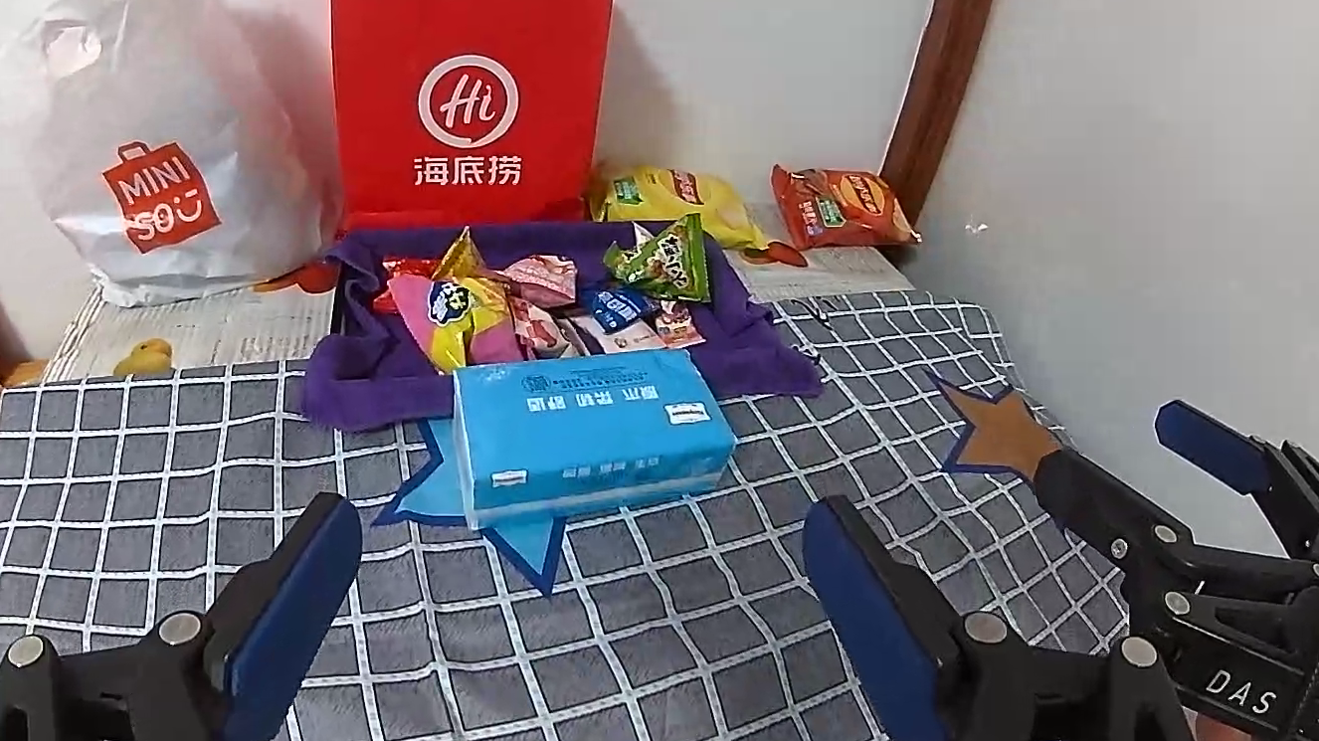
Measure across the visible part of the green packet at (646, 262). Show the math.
Real span ~ 8.0 cm
Opposite edges: (606, 267), (706, 256)
Span in the image = sqrt((706 - 606)**2 + (267 - 256)**2) = 101 px
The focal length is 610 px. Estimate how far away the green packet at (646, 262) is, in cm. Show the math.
Depth = focal length * real span / span in the image = 610 * 8.0 / 101 = 48.3 cm
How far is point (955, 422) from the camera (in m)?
0.452
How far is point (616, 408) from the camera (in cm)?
35.2
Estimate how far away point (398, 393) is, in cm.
37.9
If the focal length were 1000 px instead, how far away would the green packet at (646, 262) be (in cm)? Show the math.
Depth = focal length * real span / span in the image = 1000 * 8.0 / 101 = 79.2 cm
